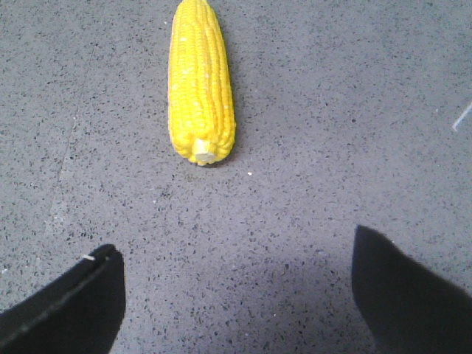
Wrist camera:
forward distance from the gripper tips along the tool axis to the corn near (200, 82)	0.177 metres
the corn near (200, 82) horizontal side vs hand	left
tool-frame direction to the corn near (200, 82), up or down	up
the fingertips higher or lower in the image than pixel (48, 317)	higher
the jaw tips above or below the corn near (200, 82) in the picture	below
